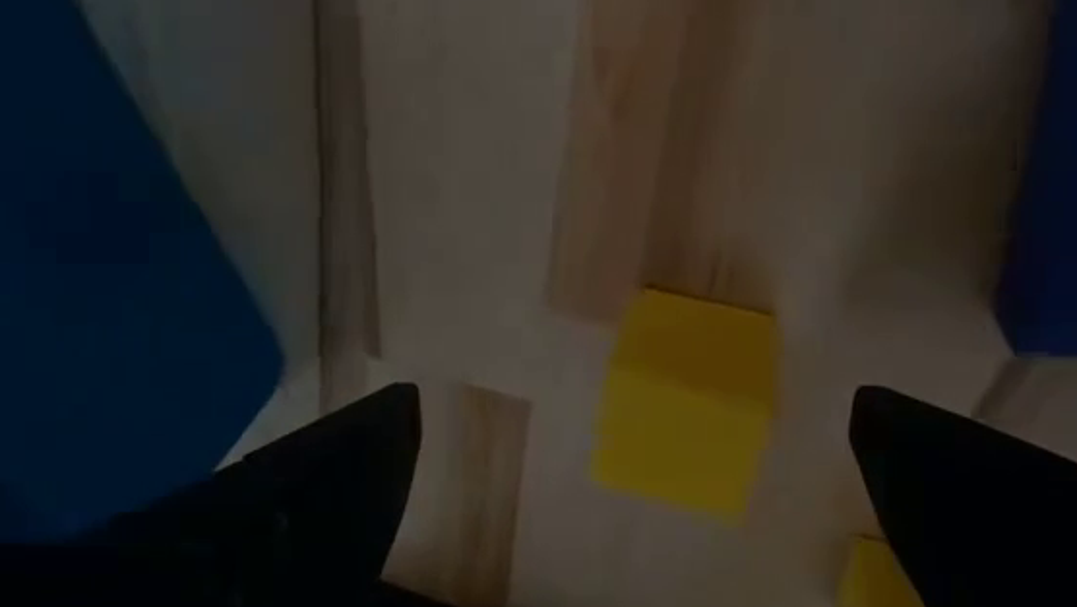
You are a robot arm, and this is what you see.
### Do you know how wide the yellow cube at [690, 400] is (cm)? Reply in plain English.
The yellow cube at [690, 400] measures 2.9 centimetres across.

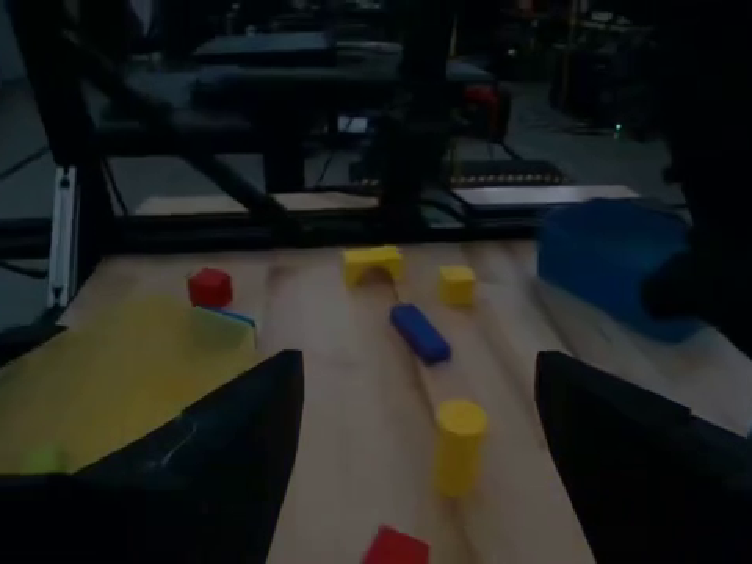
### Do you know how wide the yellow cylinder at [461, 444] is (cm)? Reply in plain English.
The yellow cylinder at [461, 444] measures 2.7 centimetres across.

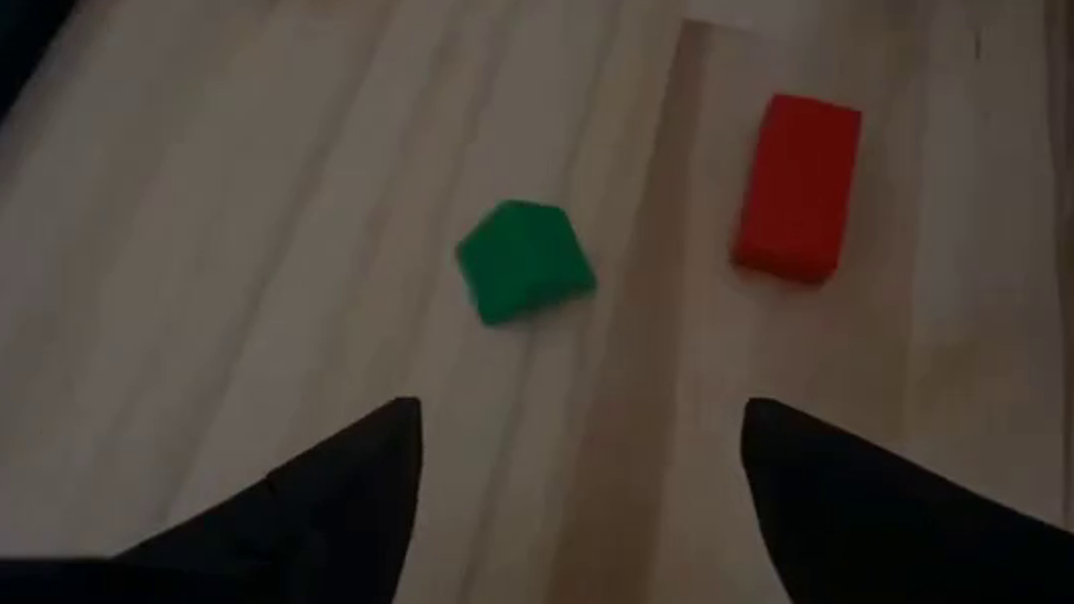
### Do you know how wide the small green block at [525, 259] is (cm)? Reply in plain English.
The small green block at [525, 259] measures 3.9 centimetres across.

